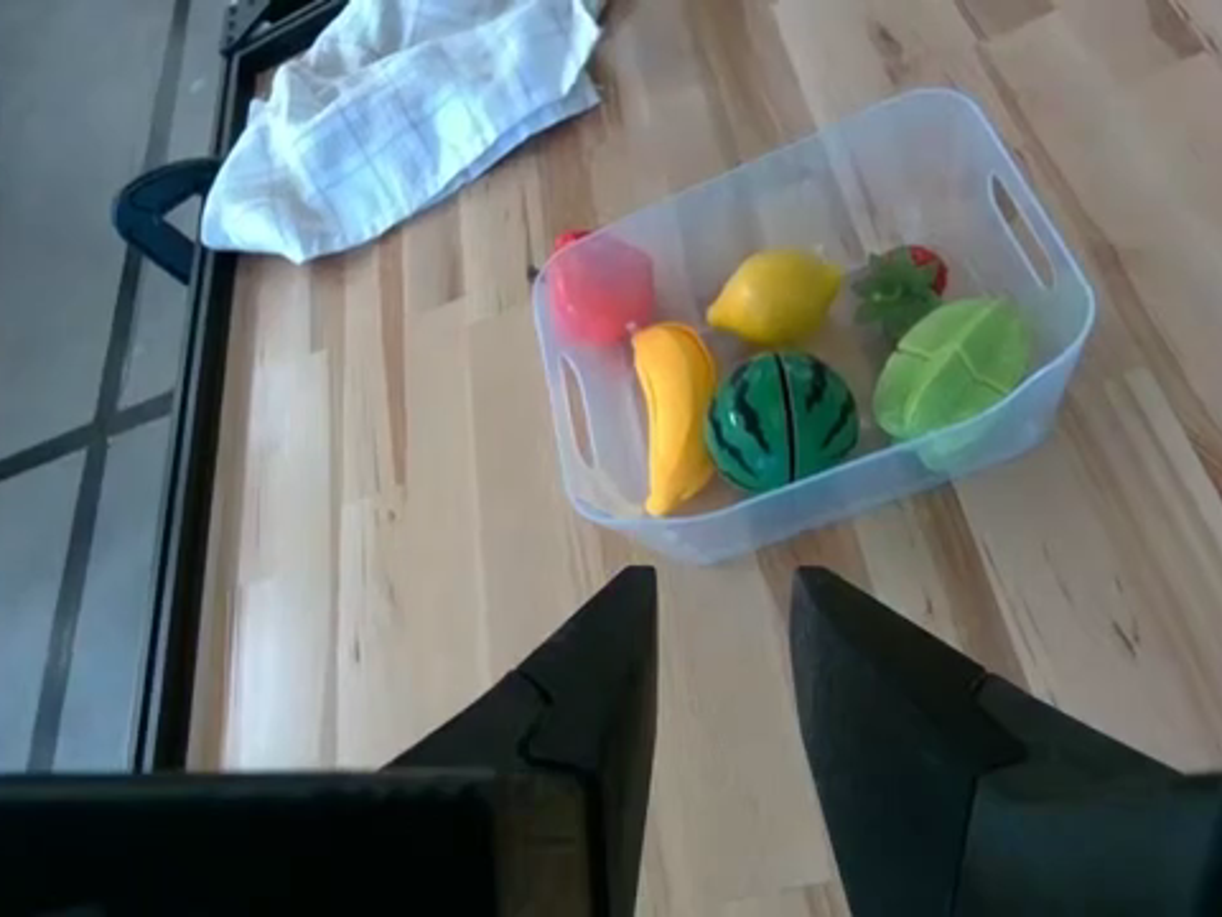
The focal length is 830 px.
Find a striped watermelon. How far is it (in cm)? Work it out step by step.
Position in the image: (780, 421)
Endpoints: (710, 442), (848, 391)
Apparent size = √((848 − 710)² + (442 − 391)²) = 147 px
Physical size ≈ 5.9 cm
Depth = focal length × physical size ÷ apparent size = 830 × 5.9 ÷ 147 = 33.3 cm
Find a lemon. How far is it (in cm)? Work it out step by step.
Position in the image: (777, 296)
Endpoints: (751, 343), (798, 249)
Apparent size = √((798 − 751)² + (343 − 249)²) = 105 px
Physical size ≈ 4.6 cm
Depth = focal length × physical size ÷ apparent size = 830 × 4.6 ÷ 105 = 36.4 cm
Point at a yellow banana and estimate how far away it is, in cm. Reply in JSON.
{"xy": [670, 421], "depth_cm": 35.2}
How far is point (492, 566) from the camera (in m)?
0.408
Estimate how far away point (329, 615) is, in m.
0.430
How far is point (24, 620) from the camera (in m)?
1.886
